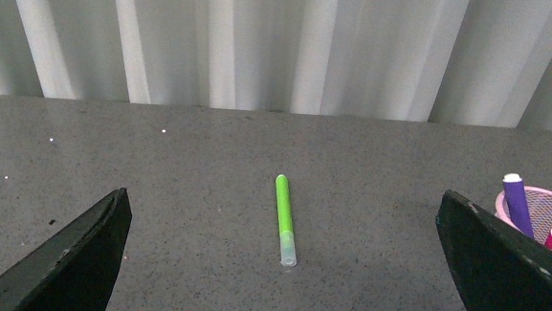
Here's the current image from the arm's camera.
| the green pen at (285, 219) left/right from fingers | Right 38 millimetres |
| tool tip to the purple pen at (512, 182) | 342 millimetres |
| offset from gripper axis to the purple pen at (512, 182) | Right 236 millimetres, then down 150 millimetres |
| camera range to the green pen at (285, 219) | 447 millimetres |
